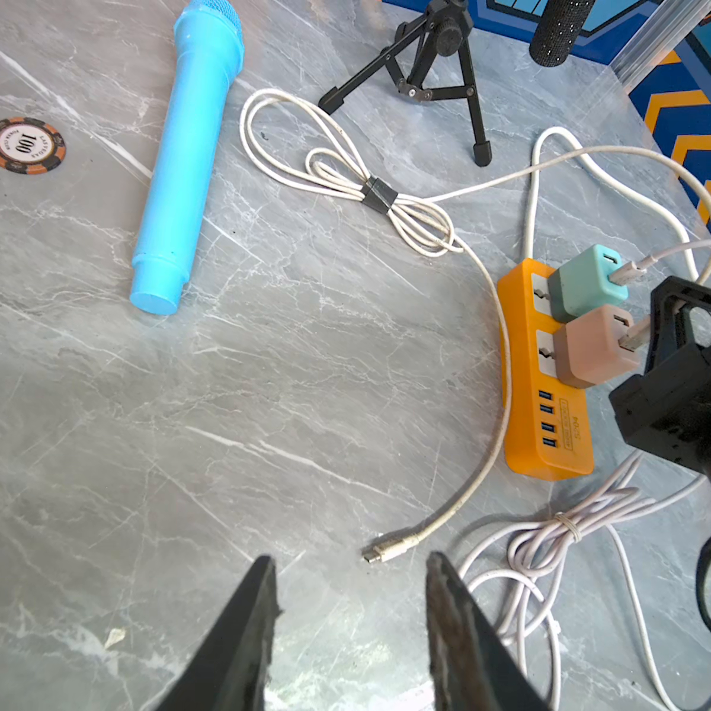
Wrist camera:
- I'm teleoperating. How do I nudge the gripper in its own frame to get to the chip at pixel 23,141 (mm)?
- left by 201 mm, up by 84 mm, forward by 208 mm
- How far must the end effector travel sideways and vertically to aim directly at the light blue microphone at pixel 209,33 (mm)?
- left by 99 mm, up by 146 mm
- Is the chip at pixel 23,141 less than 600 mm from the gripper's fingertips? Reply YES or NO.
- YES
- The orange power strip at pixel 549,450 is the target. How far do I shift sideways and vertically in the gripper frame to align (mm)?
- right by 130 mm, down by 88 mm
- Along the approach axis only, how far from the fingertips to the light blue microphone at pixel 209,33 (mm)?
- 276 mm
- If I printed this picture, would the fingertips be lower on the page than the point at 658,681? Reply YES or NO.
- NO
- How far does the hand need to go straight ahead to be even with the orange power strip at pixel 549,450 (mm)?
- 144 mm
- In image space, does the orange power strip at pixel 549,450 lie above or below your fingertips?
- above
